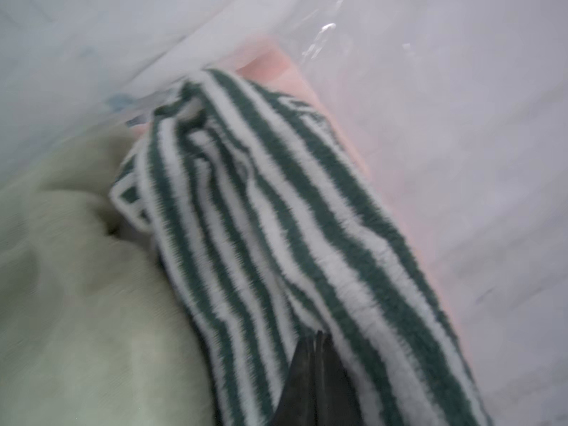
The striped towel seen at column 288, row 258 - right of the hand or not? Return a boolean.
false

Approach-axis distance from fingertips to the striped towel seen at column 288, row 258, please. No need to be exact.
around 2 centimeters

Do the fingers need to come up or go down in the wrist cam's view to aim at the striped towel seen at column 288, row 258?
up

